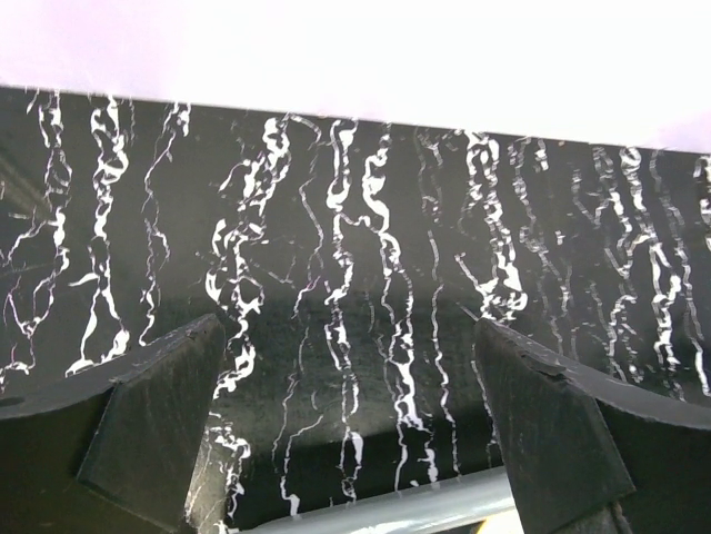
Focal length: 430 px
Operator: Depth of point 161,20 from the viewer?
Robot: ~0.346 metres
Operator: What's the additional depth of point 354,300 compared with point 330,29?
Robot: ~0.061 metres
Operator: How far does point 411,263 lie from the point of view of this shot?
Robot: ~0.449 metres
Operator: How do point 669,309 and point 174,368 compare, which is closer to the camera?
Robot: point 174,368
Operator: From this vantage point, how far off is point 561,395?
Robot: ~0.090 metres
